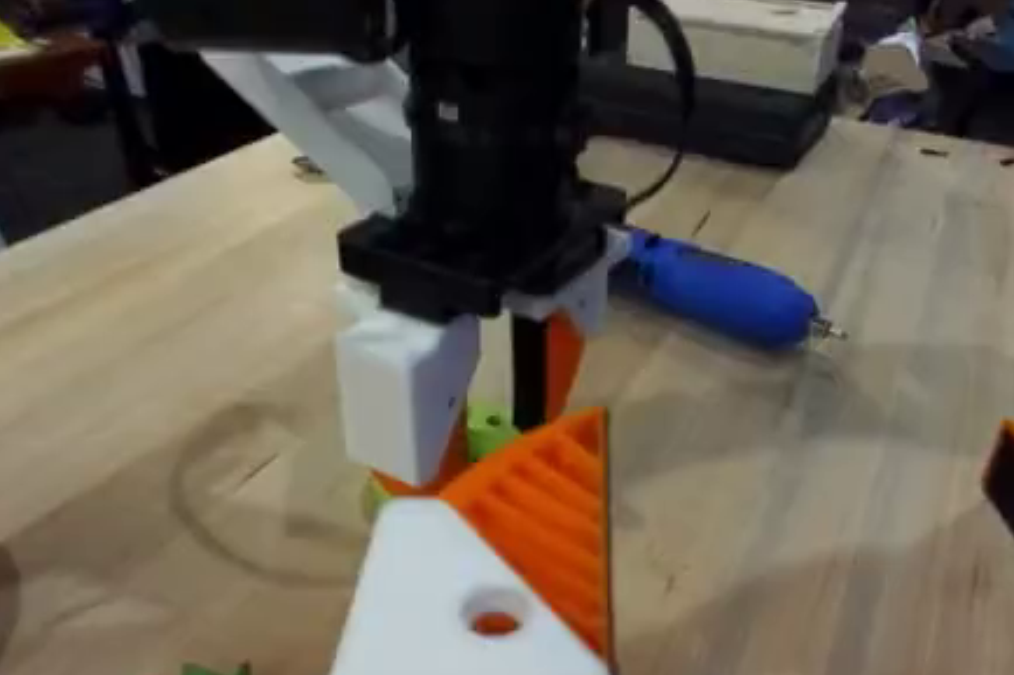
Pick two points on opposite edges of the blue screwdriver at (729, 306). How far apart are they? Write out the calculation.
Real span ≈ 4.5 cm
Edge pixels: (721, 332), (743, 263)
Span in pixels = √((743 − 721)² + (332 − 263)²) = 72 px
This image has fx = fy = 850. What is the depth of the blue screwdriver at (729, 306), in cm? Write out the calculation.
Depth = focal length × real span ÷ span in pixels = 850 × 4.5 ÷ 72 = 53.1 cm
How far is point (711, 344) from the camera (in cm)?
54.0
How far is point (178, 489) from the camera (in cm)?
41.1
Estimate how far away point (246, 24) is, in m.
0.250
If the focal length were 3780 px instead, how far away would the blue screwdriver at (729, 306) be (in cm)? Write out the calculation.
Depth = focal length × real span ÷ span in pixels = 3780 × 4.5 ÷ 72 = 236.2 cm
